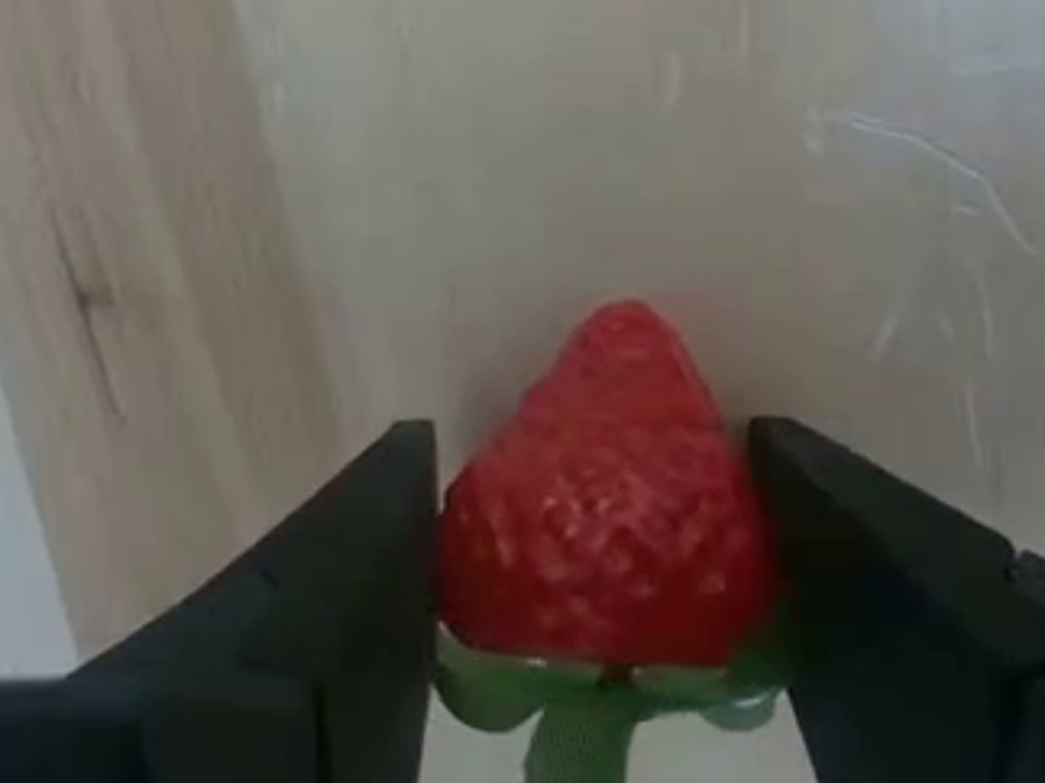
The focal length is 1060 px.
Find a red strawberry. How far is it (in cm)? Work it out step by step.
Pixel: (603, 519)
Edge pixels: (454, 483), (748, 483)
Size in the image = 748 - 454 = 294 px
True size ≈ 2.6 cm
Depth = focal length · true size / size in the image = 1060 · 2.6 / 294 = 9.4 cm
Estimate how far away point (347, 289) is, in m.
0.112
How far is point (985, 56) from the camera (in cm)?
9.8
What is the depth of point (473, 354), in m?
0.112
